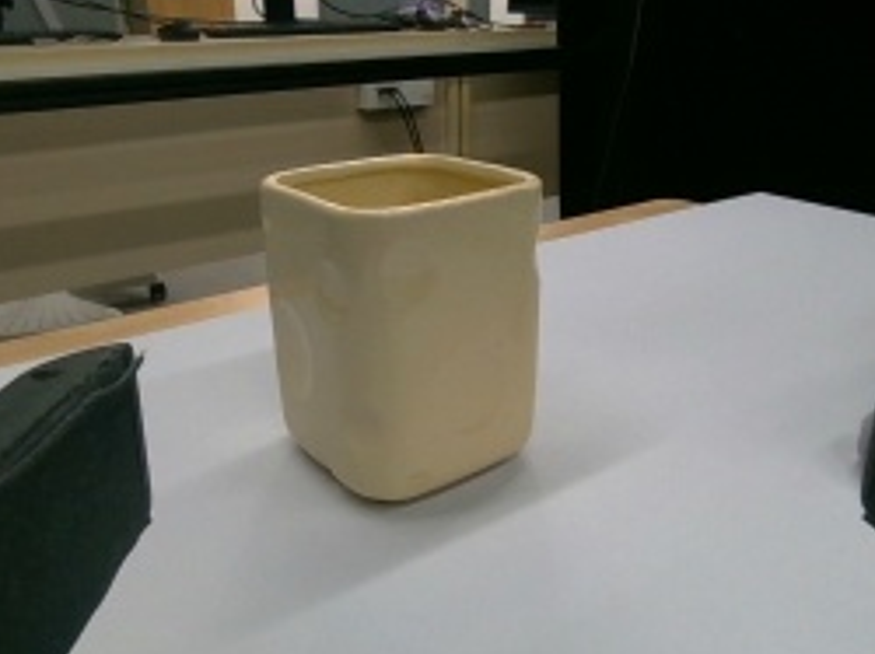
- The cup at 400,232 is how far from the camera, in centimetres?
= 23.0
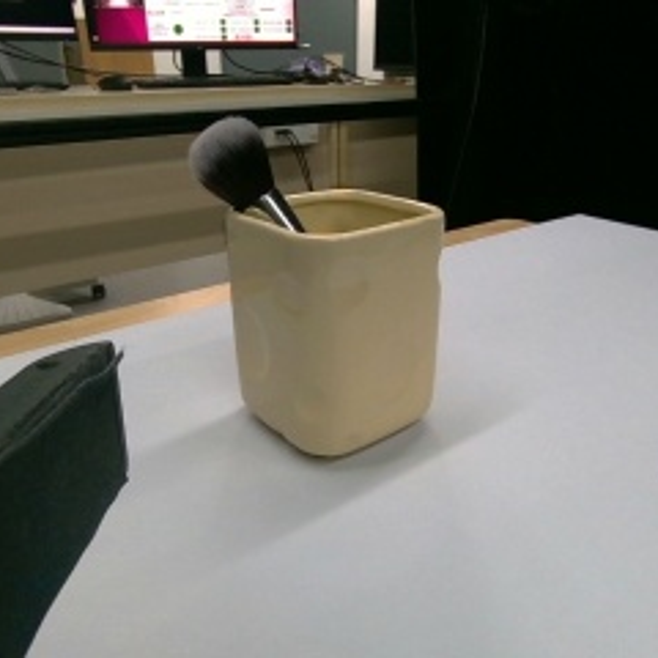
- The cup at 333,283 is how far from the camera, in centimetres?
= 23.9
